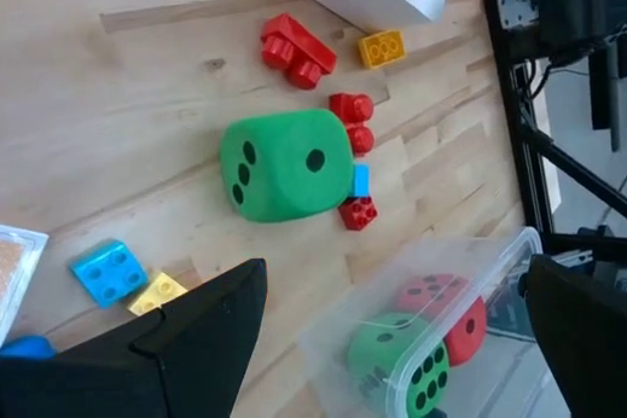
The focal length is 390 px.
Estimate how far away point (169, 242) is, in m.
0.29
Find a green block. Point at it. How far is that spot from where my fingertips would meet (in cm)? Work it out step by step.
Where the fingertips would meet: at (395, 272), depth: about 11.0 cm
Green block: at (286, 152), depth: about 27.5 cm
Ahead = object depth - fingertip depth = 27.5 - 11.0 = 16.5 cm
Right of the fingertips: about -6.0 cm
Down from the fingertips: about -5.5 cm
Total distance = sqrt(ahead^2 + right^2 + down^2) = sqrt(16.5^2 + (-6.0)^2 + (-5.5)^2) = 18.4 cm
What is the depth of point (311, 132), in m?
0.29
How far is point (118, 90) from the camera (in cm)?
26.9
